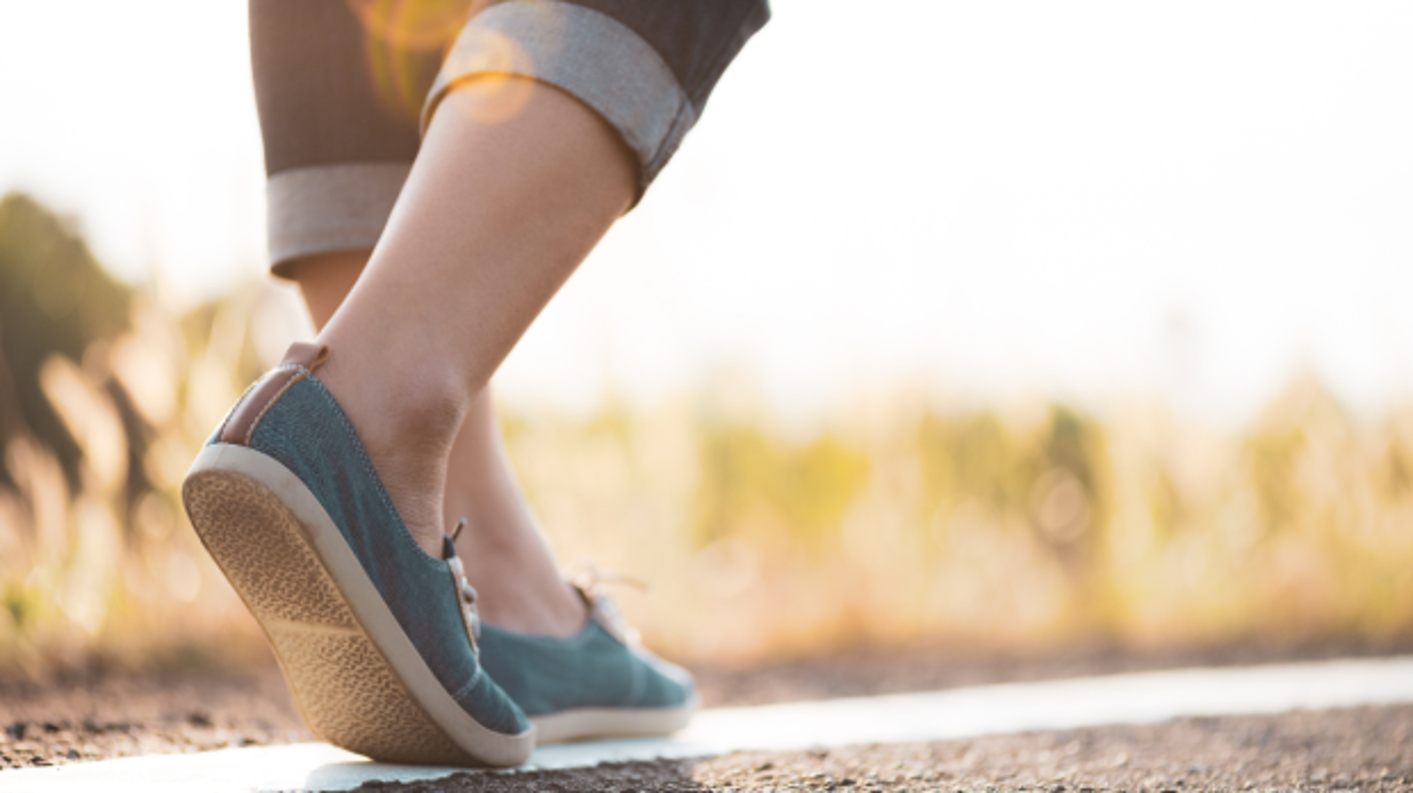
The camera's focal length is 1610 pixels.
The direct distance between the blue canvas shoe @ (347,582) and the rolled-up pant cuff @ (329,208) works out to 12.1 in.
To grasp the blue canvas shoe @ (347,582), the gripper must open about 3.9 in.
